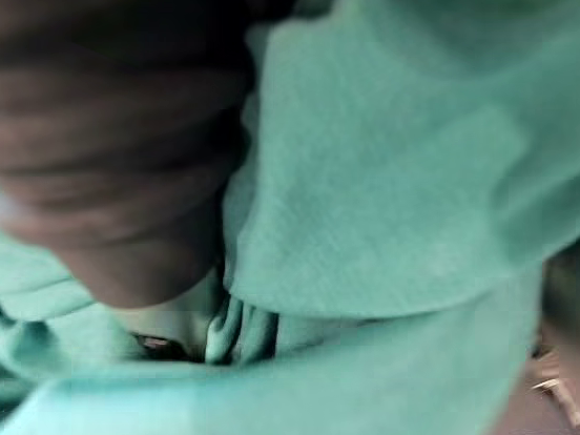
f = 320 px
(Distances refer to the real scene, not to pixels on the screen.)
distance from the spot at <334, 127> to the spot at <392, 358> - 6 cm
depth of the dark cover at pixel <96, 131> - 6 cm
lens-to-spot at <95, 230> distance - 7 cm
the spot at <91, 181> depth estimate - 6 cm
the spot at <309, 91> z-depth - 6 cm
line length the spot at <117, 404> to the dark cover at pixel <96, 131> - 7 cm
the spot at <117, 404> distance from viewpoint - 8 cm
